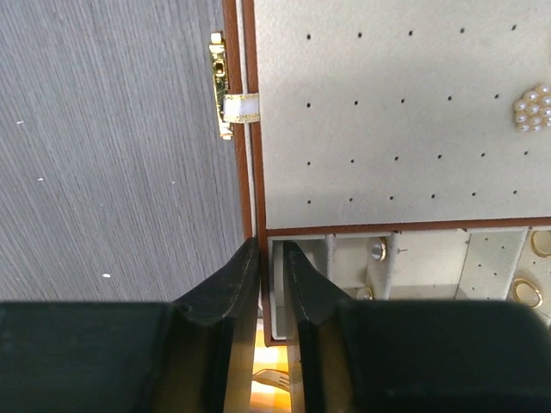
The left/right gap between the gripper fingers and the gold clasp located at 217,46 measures 1.7 cm to the left.
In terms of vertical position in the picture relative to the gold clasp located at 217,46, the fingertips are further down.
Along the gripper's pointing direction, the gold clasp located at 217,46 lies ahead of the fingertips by 3.2 cm.
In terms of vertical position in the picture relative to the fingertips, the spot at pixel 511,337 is further down.
